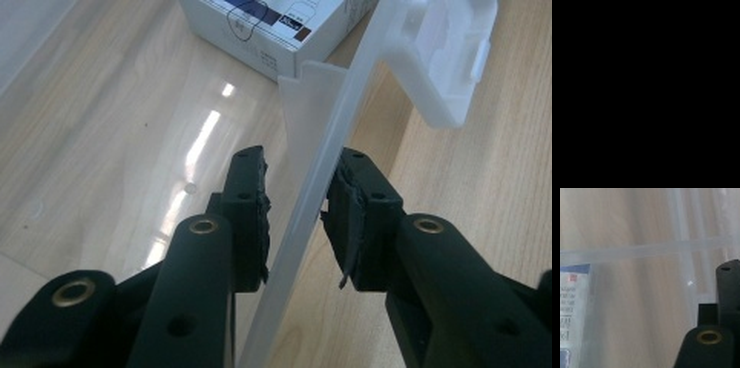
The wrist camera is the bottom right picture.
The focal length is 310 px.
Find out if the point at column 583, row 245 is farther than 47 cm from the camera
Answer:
no
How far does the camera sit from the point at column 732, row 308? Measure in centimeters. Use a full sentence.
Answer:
The distance from the camera to the point at column 732, row 308 is 7.9 cm.
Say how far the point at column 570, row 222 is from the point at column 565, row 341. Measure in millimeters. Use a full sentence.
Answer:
The Euclidean distance from the point at column 570, row 222 to the point at column 565, row 341 measures 94 mm.
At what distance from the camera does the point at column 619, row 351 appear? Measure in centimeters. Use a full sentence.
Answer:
The distance between the lens and the point at column 619, row 351 is 25.2 cm.
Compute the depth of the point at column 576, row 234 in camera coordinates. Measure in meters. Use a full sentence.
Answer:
The z-distance from the camera to the point at column 576, row 234 is 0.268 m.
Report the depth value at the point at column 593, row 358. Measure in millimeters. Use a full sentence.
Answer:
Measured from the camera, the point at column 593, row 358 is 250 mm away.
